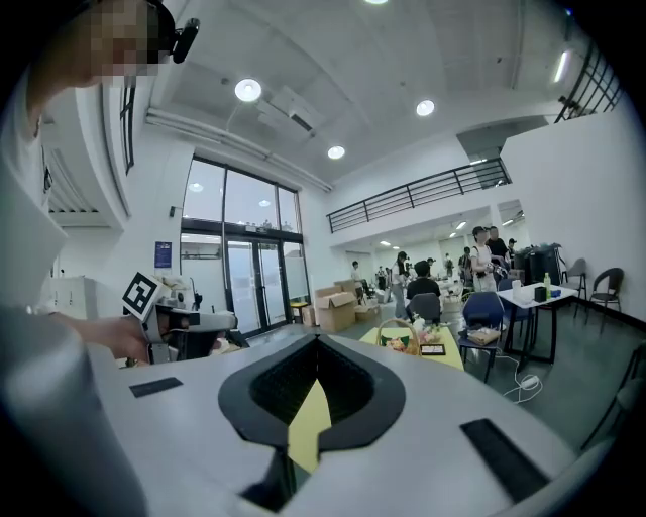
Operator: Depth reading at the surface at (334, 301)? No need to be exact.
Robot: approximately 3.1 meters
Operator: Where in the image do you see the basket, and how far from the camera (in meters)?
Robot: (399, 339), 0.5 meters
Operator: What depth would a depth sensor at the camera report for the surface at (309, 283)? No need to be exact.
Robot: approximately 4.9 meters
